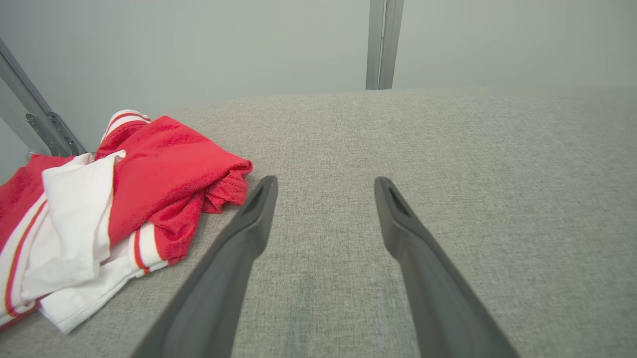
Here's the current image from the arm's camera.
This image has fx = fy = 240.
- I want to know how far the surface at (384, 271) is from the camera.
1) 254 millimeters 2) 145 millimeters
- 2)
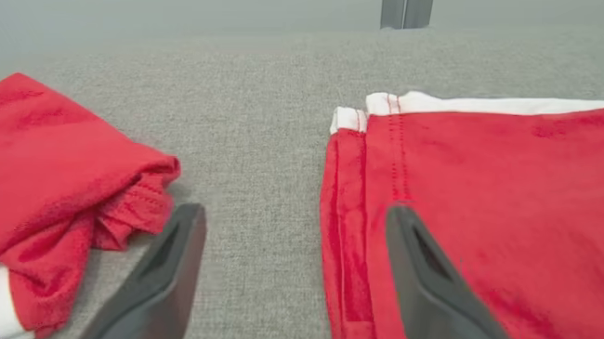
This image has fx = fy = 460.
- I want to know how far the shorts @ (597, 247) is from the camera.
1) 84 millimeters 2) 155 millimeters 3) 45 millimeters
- 2)
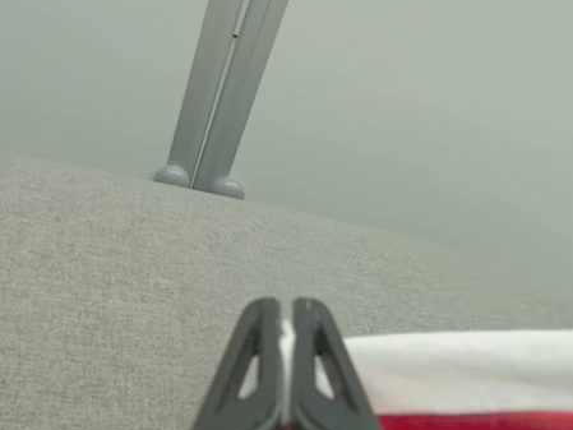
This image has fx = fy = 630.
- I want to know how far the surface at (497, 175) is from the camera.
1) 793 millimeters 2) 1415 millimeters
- 1)
